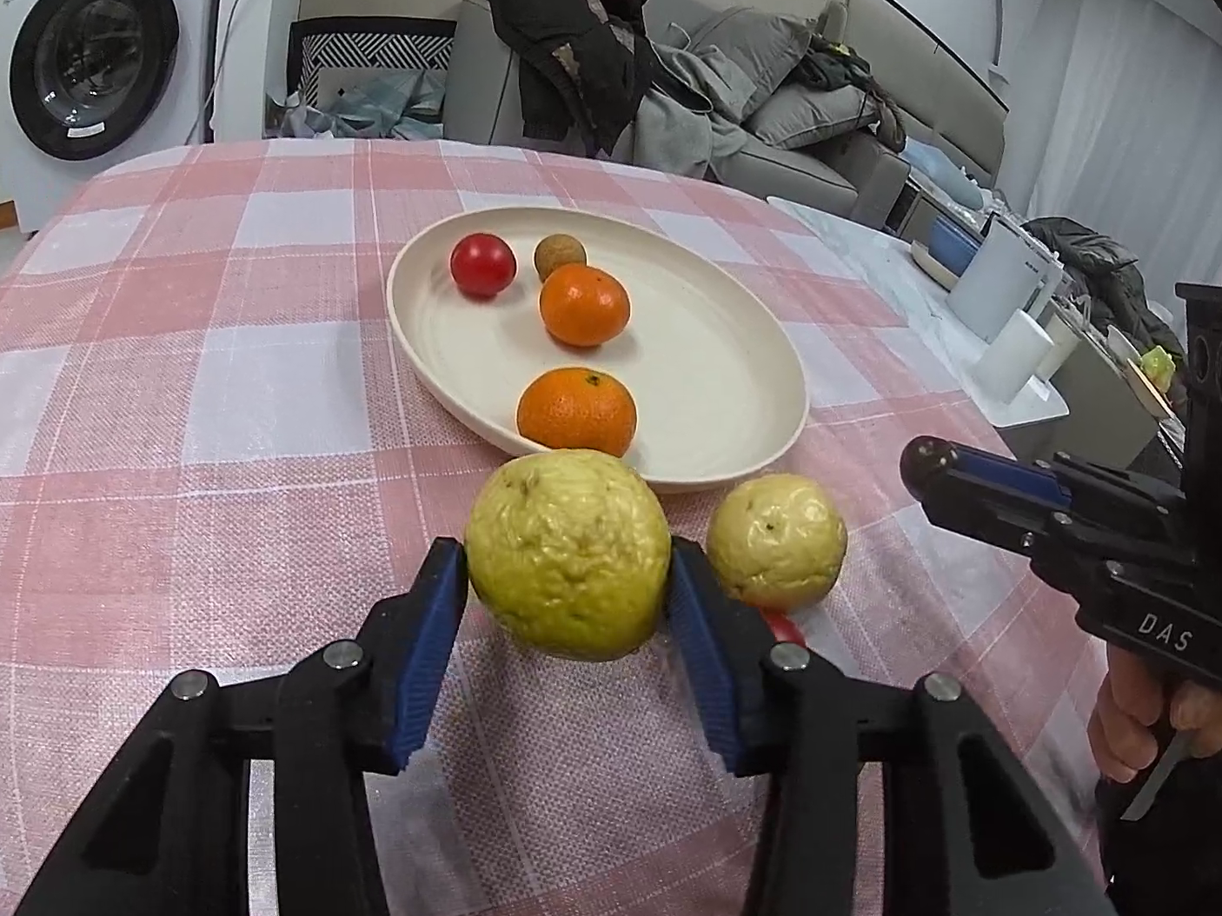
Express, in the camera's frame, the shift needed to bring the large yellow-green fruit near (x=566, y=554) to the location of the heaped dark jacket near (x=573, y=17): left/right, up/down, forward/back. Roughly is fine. Right: 14 mm, up: 772 mm, forward: 704 mm.
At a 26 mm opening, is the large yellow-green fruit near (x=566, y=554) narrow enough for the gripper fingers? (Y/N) N.
